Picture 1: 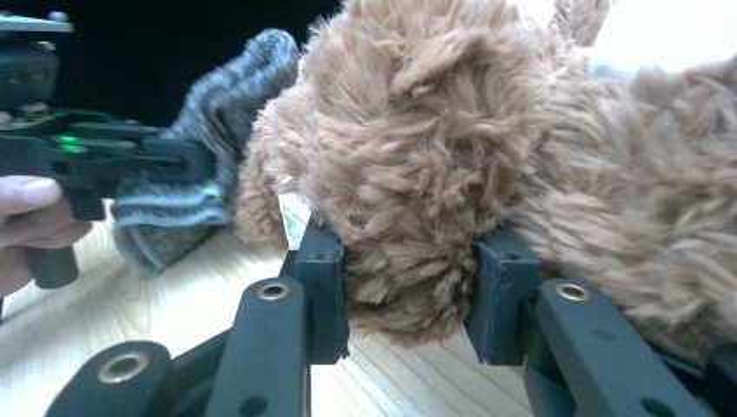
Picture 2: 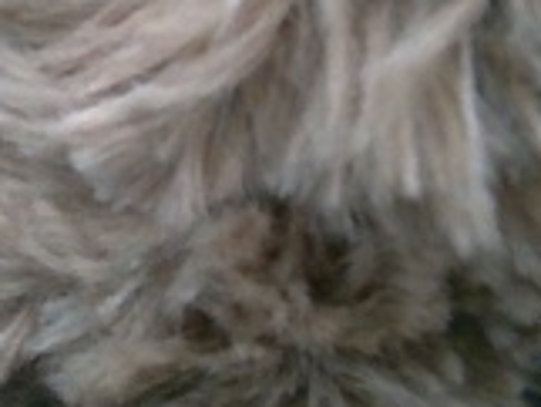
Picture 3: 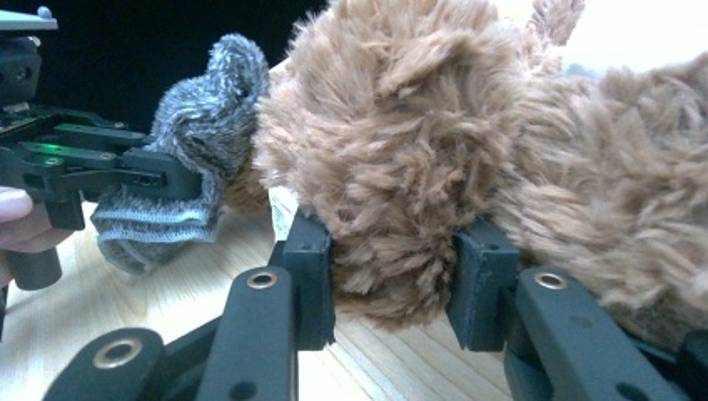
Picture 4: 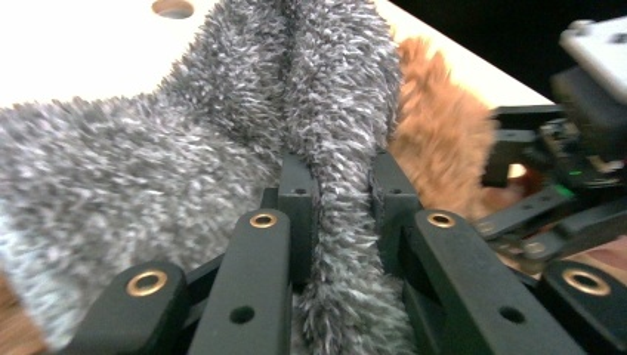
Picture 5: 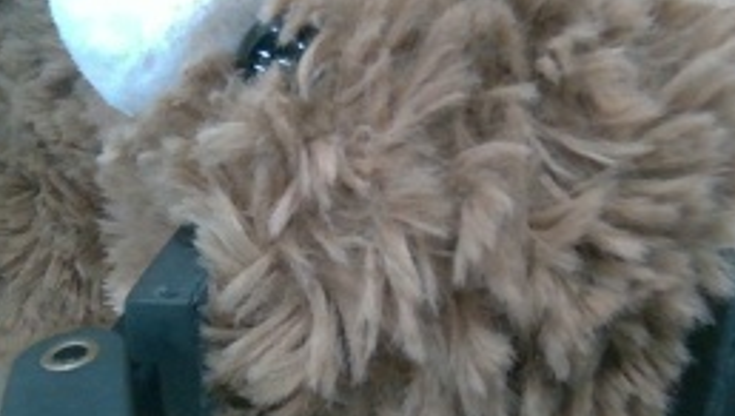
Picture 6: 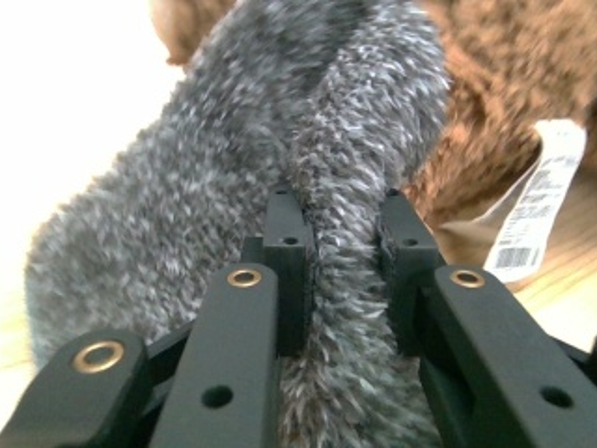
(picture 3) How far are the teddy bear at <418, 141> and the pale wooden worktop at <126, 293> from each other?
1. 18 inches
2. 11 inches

2

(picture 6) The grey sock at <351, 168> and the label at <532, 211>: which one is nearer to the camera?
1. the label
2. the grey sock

2

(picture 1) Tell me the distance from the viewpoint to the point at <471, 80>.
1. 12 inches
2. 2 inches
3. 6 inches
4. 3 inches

4

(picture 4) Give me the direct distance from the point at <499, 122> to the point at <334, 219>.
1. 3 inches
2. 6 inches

2

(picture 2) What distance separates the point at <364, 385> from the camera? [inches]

3 inches

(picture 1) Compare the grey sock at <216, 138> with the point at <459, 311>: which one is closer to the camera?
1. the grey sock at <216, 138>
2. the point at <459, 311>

2

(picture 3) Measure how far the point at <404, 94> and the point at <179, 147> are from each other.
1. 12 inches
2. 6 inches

2

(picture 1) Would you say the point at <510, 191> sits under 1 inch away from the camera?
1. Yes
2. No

2

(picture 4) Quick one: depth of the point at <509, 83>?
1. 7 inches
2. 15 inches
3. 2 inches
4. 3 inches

2

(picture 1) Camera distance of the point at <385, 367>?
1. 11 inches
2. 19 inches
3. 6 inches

3

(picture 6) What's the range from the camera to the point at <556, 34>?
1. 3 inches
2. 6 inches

2

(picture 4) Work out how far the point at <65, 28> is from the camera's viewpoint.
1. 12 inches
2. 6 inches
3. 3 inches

1

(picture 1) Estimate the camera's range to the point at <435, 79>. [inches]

3 inches

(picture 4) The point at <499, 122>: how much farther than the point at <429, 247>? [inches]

5 inches

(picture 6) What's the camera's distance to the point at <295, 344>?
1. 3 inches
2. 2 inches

1

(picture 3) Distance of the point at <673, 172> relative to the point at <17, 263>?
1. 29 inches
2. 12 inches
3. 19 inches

2

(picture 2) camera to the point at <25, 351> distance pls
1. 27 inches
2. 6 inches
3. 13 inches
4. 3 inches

4

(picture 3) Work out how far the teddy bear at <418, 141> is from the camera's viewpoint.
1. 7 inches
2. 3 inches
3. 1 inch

2

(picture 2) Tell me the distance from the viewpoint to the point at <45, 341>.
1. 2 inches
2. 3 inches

2

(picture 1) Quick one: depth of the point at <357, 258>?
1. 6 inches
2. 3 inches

2

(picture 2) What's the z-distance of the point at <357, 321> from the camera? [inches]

3 inches

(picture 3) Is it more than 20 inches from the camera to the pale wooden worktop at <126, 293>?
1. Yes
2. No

2

